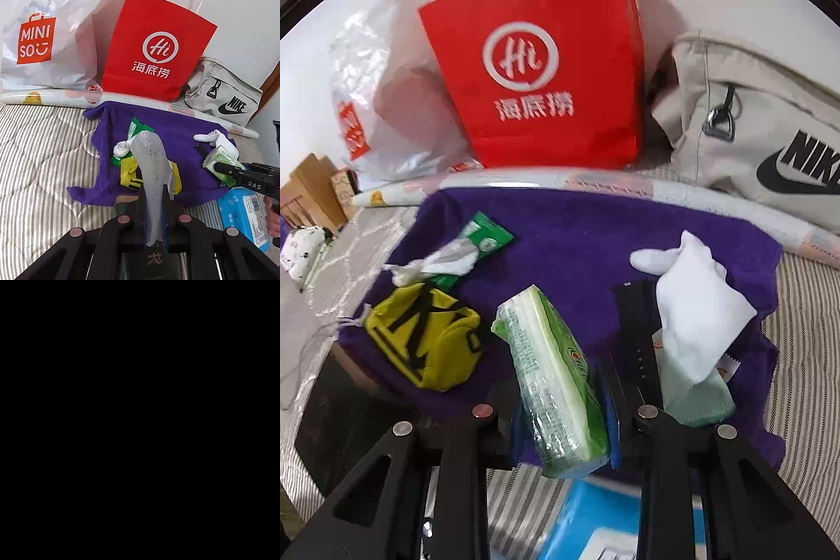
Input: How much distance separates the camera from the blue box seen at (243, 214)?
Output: 0.212 meters
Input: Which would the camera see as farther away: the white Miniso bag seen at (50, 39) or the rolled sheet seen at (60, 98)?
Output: the rolled sheet
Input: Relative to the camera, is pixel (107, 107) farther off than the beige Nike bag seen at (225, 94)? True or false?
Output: false
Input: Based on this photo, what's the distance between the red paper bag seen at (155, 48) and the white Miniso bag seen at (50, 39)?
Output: 0.231 meters
